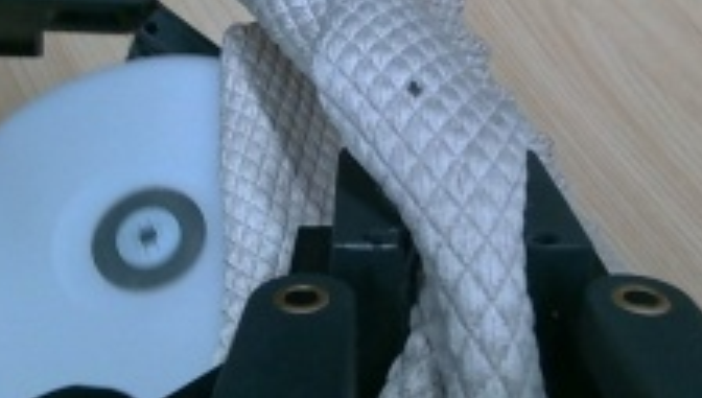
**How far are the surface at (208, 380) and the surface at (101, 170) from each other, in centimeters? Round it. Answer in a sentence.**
The estimated distance from the surface at (101, 170) to the surface at (208, 380) is 7 cm.

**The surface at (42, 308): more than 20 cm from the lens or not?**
No

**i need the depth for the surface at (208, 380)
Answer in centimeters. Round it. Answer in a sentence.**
The surface at (208, 380) lies at roughly 7 cm from the camera.

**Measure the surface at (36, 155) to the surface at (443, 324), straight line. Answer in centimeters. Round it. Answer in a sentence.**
The vector from the surface at (36, 155) to the surface at (443, 324) has a length of 9 cm.

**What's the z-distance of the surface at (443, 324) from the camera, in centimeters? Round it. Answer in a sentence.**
The surface at (443, 324) lies at roughly 8 cm from the camera.

